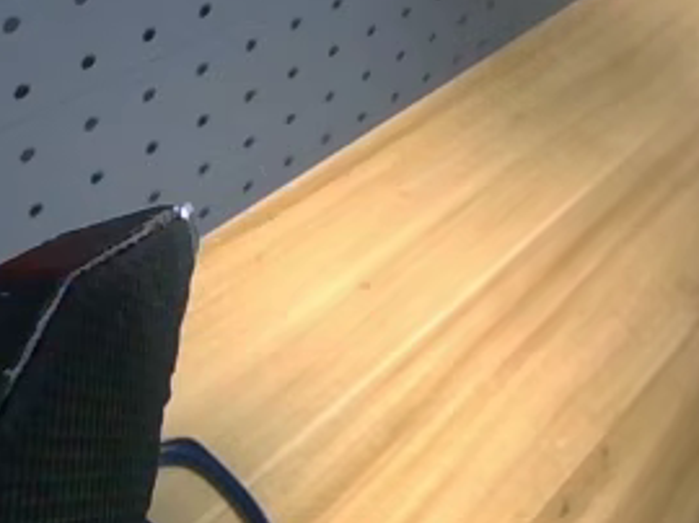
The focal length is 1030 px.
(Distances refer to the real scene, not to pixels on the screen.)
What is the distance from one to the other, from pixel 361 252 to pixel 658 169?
0.156 m

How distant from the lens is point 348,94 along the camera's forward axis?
439mm

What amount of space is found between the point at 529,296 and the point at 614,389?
0.171 ft

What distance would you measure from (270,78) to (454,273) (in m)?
0.107

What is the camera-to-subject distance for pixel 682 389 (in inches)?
15.04

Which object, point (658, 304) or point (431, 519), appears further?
point (658, 304)

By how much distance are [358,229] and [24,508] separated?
14.20 inches

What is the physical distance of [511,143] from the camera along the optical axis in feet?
1.556

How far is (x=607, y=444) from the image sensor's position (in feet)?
1.192

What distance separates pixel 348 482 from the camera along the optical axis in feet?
1.142

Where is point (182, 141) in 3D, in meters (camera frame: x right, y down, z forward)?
(-0.061, -0.045, 0.376)

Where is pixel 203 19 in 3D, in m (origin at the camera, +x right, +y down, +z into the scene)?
(-0.050, -0.083, 0.344)

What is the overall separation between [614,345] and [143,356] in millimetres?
327

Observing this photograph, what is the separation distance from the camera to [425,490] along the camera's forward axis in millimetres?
348

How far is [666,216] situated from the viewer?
0.448 metres

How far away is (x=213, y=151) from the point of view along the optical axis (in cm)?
39.2

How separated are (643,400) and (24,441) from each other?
33.5cm

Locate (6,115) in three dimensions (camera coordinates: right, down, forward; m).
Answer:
(-0.101, -0.044, 0.307)

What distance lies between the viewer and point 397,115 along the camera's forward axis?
18.98 inches
